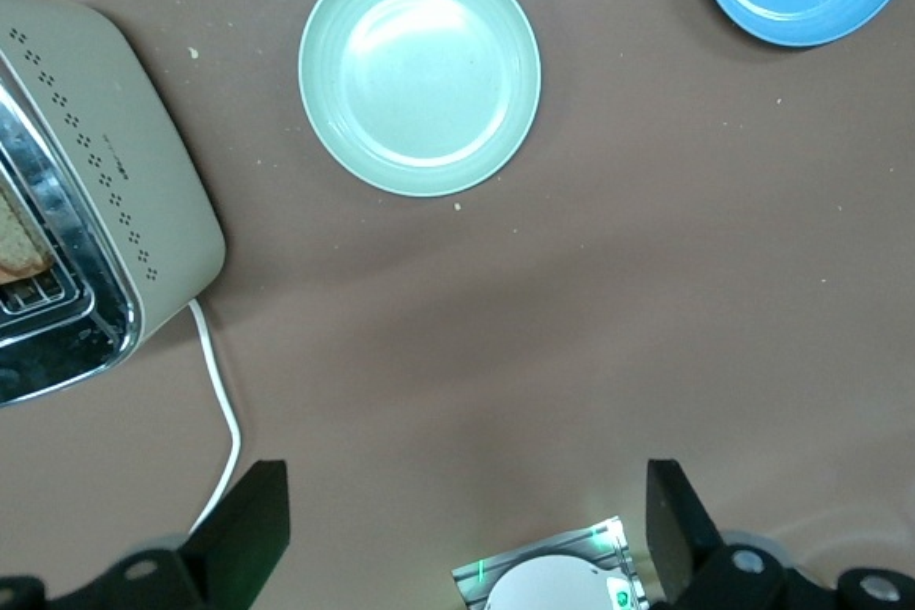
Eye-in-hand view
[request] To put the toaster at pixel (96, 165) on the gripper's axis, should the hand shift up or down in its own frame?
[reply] Up.
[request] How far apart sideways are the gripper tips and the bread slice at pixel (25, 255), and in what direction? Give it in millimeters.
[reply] Left by 265 millimeters.
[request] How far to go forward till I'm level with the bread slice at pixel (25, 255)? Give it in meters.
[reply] 0.184 meters.
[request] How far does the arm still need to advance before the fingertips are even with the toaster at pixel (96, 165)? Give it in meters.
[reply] 0.224 meters.
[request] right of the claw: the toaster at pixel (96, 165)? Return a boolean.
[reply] False
